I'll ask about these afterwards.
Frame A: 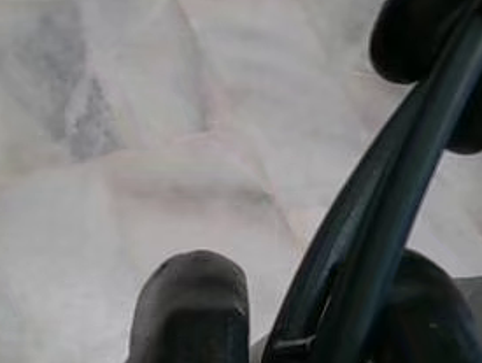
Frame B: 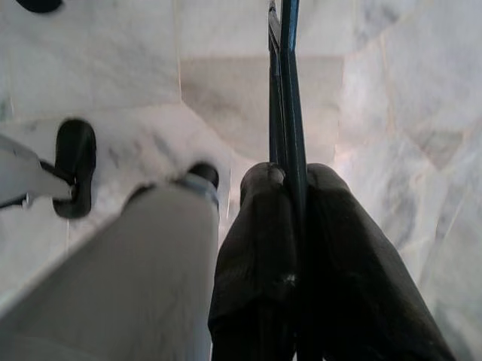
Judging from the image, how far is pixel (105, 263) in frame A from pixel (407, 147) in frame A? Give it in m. 0.798 m.
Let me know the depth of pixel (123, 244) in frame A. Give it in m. 0.873 m.
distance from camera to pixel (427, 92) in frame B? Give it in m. 0.677 m.
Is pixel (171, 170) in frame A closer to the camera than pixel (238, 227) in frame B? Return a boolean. False
